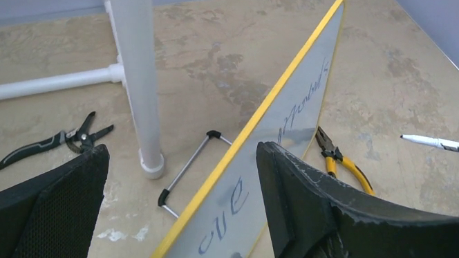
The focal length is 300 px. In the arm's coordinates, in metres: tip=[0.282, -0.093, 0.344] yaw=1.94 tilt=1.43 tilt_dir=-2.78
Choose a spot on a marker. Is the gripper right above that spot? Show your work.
Marker: pixel (446, 144)
Going straight down, the gripper lands at: (170, 242)
Gap right in the picture: about 0.252 m
Gap up in the picture: about 0.056 m
Picture right, in the arm's axes = (cos(yaw), sin(yaw)) = (cos(1.94), sin(1.94)) = (-0.361, 0.933)
Picture up, in the arm's axes = (-sin(yaw), cos(yaw)) = (-0.933, -0.361)
Move = gap right * picture right + gap up * picture up = 0.252 * (-0.361, 0.933) + 0.056 * (-0.933, -0.361) = (-0.143, 0.215) m
New position = tip + move = (0.282, -0.093) + (-0.143, 0.215) = (0.139, 0.122) m
Distance to move = sqrt((-0.143)^2 + 0.215^2) = 0.258 m
Lined up (within 0.02 m)? 0.258 >= 0.02, so no
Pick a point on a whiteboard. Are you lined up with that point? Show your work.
Whiteboard: pixel (214, 233)
Going straight down, the gripper lands at: (170, 242)
Gap right in the picture: about 0.030 m
Gap up in the picture: about -0.021 m (measured in the arm's xy plane; from this camera angle, the point appears above the landing spot)
Picture right, in the arm's axes = (cos(yaw), sin(yaw)) = (cos(1.94), sin(1.94)) = (-0.361, 0.933)
Picture up, in the arm's axes = (-sin(yaw), cos(yaw)) = (-0.933, -0.361)
Move = gap right * picture right + gap up * picture up = 0.030 * (-0.361, 0.933) + (-0.021) * (-0.933, -0.361) = (0.009, 0.036) m
New position = tip + move = (0.282, -0.093) + (0.009, 0.036) = (0.291, -0.057) m
Distance to move = sqrt(0.009^2 + 0.036^2) = 0.037 m
Lined up (within 0.02 m)? 0.037 >= 0.02, so no
